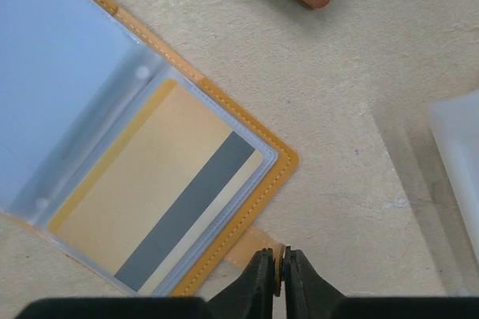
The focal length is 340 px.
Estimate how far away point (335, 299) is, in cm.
8.4
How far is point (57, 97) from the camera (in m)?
0.14
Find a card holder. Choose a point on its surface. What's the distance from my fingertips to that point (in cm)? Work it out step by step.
Where the fingertips would meet: pixel (279, 242), depth ≈ 14.8 cm
Card holder: pixel (100, 142), depth ≈ 15.1 cm
Forward = object depth − fingertip depth = 15.1 − 14.8 = 0.3 cm
Right of the fingertips ≈ -8.0 cm
Down from the fingertips ≈ -4.4 cm
Total distance = √(forward² + right² + down²) = √(0.3² + (-8.0)² + (-4.4)²) = 9.1 cm
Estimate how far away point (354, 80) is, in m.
0.16
